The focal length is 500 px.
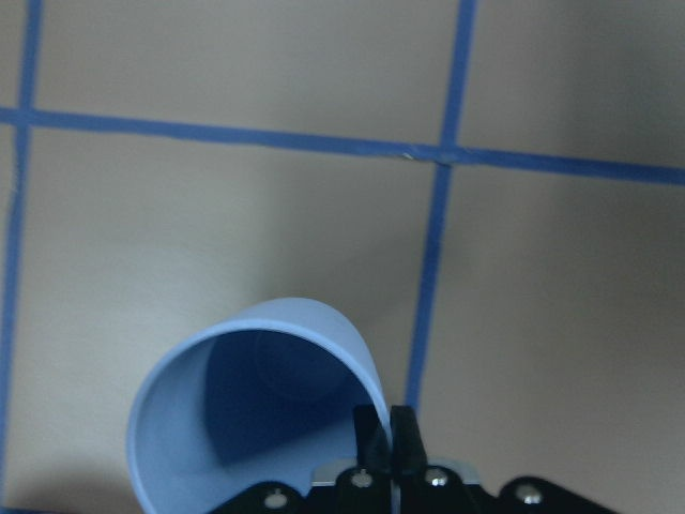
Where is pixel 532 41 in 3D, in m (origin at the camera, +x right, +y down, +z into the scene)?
(0.105, -0.123, 0.279)

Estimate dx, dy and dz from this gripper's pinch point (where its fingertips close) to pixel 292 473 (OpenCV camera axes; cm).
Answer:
(-3.4, 2.9, 4.0)

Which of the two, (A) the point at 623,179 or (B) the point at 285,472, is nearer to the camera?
(B) the point at 285,472

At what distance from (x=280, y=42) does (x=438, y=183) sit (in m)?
0.120

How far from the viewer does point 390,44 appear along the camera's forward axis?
28.0cm

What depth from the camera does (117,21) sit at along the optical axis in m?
0.280

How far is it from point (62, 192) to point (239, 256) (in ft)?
0.354

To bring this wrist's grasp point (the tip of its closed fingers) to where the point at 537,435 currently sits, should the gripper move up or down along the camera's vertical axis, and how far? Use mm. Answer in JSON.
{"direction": "down", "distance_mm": 46}

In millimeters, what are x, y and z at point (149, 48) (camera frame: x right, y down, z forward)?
(-111, -119, 281)

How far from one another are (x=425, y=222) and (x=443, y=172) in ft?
0.098

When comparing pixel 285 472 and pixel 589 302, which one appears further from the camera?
pixel 589 302

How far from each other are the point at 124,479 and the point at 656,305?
32.8 centimetres

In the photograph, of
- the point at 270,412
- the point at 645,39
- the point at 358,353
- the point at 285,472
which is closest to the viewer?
the point at 358,353

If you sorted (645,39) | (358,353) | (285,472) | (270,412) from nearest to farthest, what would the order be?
(358,353), (285,472), (270,412), (645,39)

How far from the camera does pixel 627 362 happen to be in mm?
288

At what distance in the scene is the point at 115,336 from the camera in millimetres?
289

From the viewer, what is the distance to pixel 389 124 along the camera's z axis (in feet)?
0.926

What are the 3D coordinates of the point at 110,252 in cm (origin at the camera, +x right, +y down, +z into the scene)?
(-13.5, -0.4, 28.6)

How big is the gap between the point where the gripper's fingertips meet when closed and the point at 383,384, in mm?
131

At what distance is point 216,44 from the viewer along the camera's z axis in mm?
280

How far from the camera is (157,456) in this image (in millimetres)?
166

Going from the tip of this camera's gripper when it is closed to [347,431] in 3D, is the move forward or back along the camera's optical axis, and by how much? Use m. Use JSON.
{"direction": "forward", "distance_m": 0.061}

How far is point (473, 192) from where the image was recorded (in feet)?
0.931

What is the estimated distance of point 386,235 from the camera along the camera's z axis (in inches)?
11.23

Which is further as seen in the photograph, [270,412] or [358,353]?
[270,412]

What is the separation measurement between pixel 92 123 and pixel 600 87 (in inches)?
11.40

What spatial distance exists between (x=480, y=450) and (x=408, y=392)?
55mm
